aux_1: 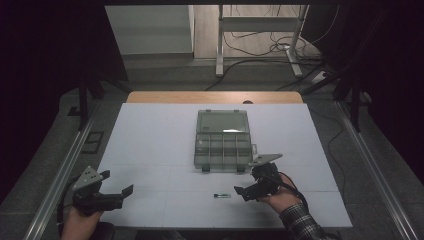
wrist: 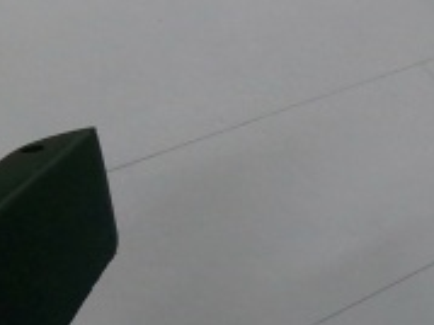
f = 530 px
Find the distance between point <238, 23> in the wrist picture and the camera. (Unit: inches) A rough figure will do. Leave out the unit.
11
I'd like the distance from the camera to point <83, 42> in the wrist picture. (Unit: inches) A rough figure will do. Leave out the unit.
10
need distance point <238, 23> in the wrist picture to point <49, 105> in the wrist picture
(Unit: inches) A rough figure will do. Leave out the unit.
4
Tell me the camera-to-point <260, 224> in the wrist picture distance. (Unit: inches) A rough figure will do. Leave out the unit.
8
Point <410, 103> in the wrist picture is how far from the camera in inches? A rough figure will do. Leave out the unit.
9
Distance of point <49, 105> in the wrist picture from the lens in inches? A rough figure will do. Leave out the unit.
10
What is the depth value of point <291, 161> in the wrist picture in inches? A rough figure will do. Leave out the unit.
8
